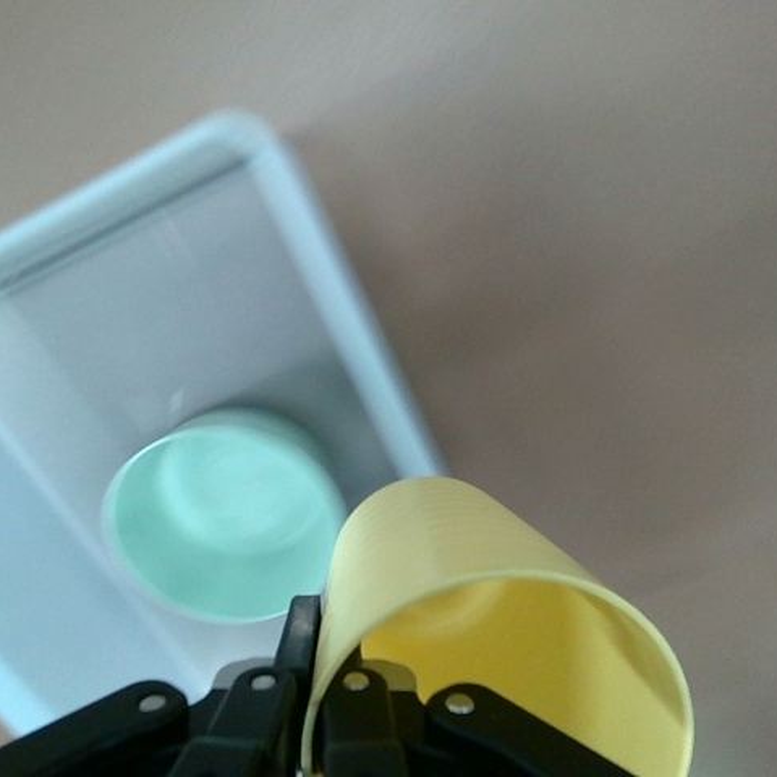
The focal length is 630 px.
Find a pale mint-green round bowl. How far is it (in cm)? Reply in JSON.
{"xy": [225, 512], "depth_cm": 36.8}
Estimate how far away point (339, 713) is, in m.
0.108
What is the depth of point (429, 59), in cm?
26.6
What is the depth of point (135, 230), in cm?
29.8
